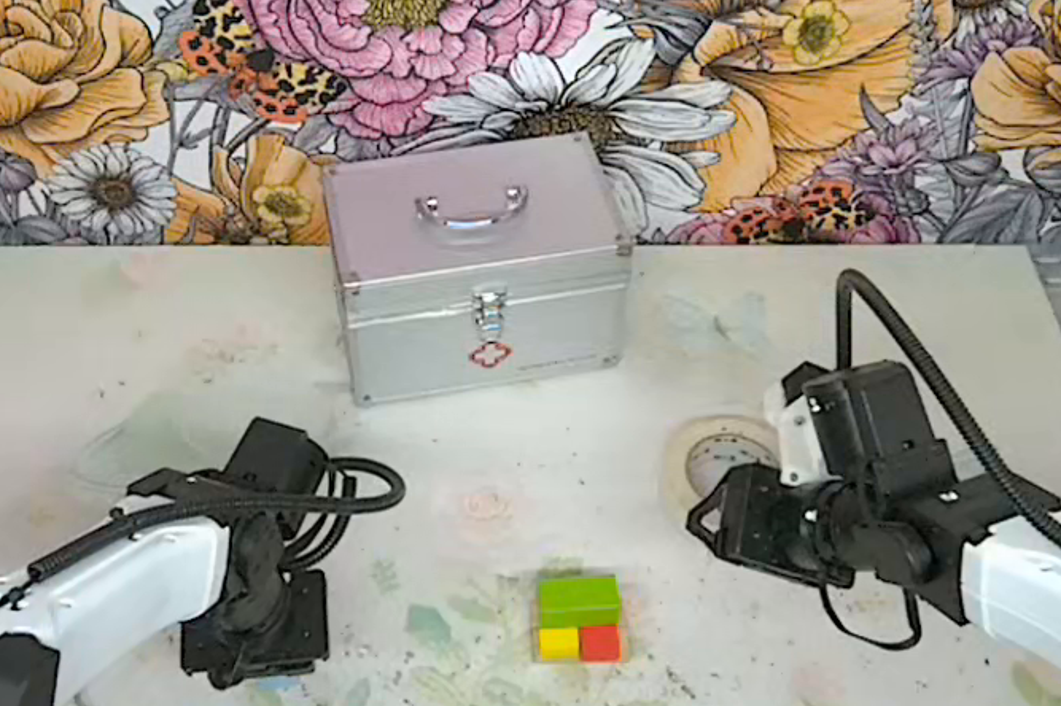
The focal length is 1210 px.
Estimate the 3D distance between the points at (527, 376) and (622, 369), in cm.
9.7
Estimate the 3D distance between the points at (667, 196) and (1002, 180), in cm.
33.8
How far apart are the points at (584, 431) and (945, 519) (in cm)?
48.5
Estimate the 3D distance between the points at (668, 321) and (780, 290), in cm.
12.9
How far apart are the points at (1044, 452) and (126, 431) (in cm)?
83.0
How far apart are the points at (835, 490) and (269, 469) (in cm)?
36.0
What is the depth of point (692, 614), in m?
0.98
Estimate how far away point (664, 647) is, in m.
0.96
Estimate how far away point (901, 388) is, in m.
0.70
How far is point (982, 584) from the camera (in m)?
0.62
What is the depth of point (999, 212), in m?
1.26
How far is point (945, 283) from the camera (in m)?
1.24
